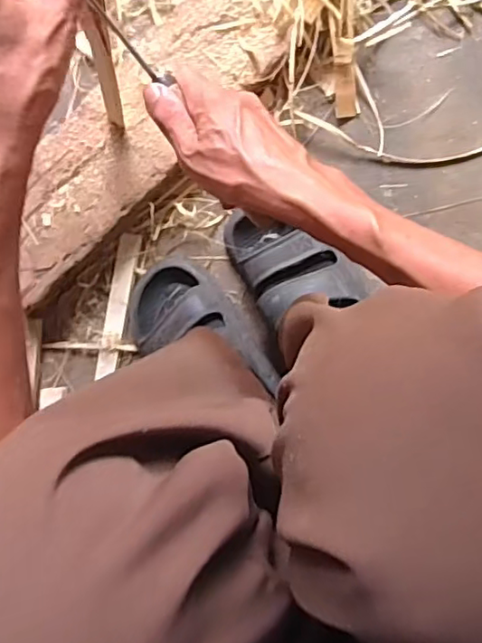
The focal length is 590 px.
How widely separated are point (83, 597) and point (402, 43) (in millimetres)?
607

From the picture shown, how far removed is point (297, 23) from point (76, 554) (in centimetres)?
53.5

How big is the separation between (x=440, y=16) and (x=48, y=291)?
1.687ft

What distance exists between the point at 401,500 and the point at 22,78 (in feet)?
0.809

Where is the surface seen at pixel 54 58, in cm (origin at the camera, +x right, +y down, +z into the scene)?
(-9.1, -13.3, 28.5)

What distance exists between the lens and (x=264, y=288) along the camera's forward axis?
0.609m

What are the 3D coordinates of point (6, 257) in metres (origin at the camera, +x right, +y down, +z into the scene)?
(-0.114, -0.036, 0.305)

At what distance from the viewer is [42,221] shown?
621 mm

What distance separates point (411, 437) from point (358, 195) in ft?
0.722

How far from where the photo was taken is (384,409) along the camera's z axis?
16.6 cm

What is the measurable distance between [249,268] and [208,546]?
1.397 ft

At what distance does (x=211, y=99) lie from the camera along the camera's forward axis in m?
0.372

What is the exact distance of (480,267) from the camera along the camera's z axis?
0.321 m

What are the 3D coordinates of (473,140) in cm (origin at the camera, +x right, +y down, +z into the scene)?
(25.5, -19.9, 59.8)

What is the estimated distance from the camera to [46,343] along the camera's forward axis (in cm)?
68.9

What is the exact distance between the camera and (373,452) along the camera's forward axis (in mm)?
163

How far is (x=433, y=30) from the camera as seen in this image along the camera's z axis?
59.3 cm

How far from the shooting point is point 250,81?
58.5 centimetres
